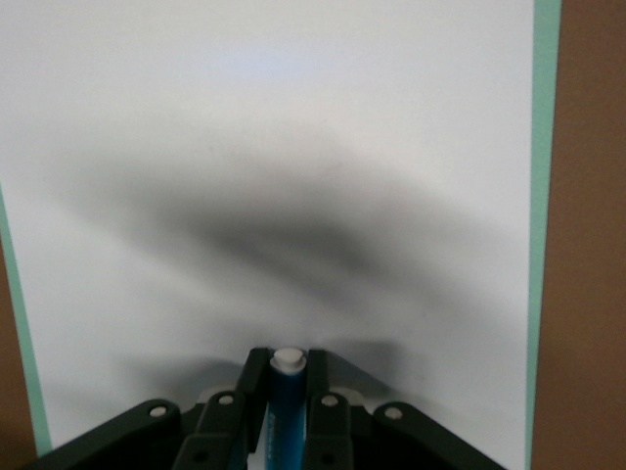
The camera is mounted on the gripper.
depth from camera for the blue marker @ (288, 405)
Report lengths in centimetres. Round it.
~14 centimetres
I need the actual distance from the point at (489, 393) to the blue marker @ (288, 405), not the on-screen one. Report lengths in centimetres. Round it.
~9 centimetres
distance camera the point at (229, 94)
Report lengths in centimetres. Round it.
~14 centimetres
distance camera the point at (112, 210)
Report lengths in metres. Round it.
~0.15 metres
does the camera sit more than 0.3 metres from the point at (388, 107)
no
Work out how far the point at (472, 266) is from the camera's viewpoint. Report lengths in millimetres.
~155 millimetres
